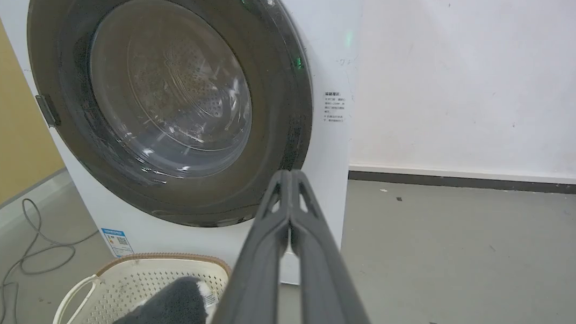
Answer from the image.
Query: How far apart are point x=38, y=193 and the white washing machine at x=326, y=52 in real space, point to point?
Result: 1.26 metres
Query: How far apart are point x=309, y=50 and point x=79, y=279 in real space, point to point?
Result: 0.84 metres
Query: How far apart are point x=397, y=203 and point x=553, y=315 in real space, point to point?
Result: 0.47 metres
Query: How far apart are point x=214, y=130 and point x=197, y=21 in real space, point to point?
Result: 0.19 metres
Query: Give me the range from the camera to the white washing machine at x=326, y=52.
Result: 0.36 metres
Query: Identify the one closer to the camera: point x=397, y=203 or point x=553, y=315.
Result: Point x=553, y=315
